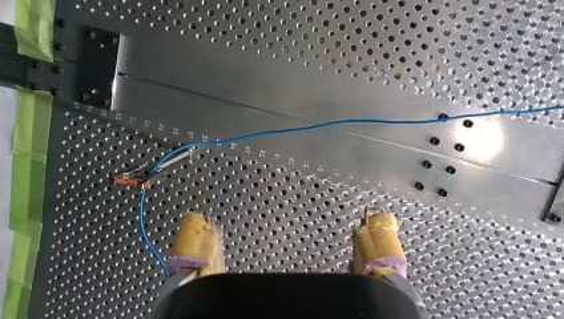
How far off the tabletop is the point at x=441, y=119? 2.6 centimetres.
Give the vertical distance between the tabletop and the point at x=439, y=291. 0.0 centimetres.
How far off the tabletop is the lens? 51.2 centimetres.
